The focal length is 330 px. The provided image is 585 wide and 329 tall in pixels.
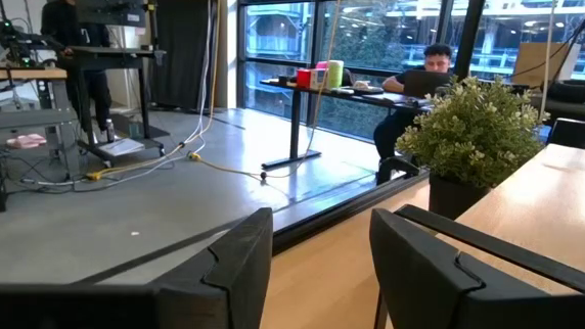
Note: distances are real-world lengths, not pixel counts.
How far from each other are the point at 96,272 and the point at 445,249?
1902 mm

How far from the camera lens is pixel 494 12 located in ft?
8.85

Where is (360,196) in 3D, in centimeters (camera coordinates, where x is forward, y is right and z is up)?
(52.6, 10.8, -5.1)

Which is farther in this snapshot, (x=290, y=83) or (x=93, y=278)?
(x=290, y=83)

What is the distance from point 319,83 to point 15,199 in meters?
2.25

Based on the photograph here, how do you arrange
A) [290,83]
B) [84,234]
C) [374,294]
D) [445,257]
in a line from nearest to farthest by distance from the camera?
[445,257], [374,294], [84,234], [290,83]

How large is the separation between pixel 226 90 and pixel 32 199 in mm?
2953

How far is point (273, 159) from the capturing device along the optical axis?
10.441 feet

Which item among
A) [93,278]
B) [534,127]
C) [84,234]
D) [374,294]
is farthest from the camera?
[84,234]

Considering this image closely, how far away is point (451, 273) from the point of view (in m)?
0.06

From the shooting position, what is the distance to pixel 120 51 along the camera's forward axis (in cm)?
285.3

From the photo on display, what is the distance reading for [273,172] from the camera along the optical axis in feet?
9.63

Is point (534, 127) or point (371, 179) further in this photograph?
point (371, 179)

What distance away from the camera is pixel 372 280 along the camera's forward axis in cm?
36.4

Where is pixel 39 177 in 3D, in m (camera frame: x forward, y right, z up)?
(2.498, -1.926, -0.097)

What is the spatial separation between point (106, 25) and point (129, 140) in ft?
3.34

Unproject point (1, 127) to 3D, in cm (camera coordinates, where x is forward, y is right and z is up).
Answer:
(223.7, -198.3, 25.5)

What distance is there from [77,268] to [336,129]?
116.30 inches

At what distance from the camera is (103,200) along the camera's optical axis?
2304mm

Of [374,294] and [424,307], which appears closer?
[424,307]

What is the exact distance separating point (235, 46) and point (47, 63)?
2.44m

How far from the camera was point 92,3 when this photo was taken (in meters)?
2.59

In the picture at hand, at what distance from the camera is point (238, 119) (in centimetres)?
467.9
